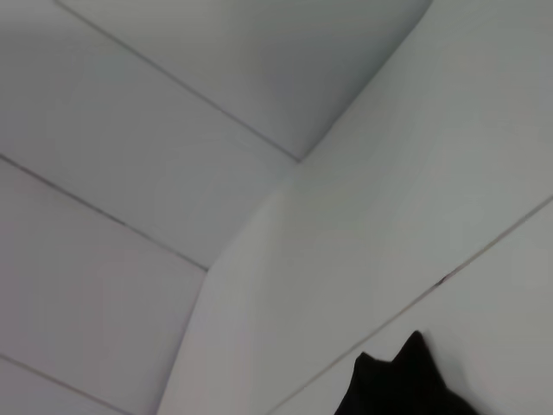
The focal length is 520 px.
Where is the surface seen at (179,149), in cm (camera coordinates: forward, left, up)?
(104.2, 20.4, 11.9)

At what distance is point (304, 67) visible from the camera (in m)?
0.938

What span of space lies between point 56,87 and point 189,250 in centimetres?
43.6

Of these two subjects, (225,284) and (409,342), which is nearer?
(409,342)

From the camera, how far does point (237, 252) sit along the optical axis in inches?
43.64

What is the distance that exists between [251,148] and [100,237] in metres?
0.381

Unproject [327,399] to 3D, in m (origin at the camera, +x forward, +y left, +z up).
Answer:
(0.482, -0.041, -0.174)

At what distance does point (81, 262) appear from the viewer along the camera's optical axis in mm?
1066

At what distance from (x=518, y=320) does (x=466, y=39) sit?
44.0 cm

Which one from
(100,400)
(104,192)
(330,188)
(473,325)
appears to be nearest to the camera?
(473,325)

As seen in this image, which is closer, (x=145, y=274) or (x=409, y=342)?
(x=409, y=342)

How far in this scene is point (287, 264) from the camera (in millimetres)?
788

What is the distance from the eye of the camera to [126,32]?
0.918 m

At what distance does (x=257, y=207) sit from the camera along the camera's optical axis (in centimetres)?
111.9

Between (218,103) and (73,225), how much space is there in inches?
15.89

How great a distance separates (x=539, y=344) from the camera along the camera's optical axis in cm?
31.1

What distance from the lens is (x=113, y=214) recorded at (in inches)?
44.72

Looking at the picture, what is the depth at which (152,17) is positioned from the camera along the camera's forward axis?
0.902m

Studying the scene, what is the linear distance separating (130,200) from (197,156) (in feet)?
0.607

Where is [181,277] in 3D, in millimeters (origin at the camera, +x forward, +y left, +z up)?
(1194, 230, -157)

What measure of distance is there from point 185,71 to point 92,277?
45.5 centimetres

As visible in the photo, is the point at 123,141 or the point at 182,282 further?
the point at 182,282

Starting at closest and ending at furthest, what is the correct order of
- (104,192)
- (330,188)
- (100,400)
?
(330,188) < (100,400) < (104,192)
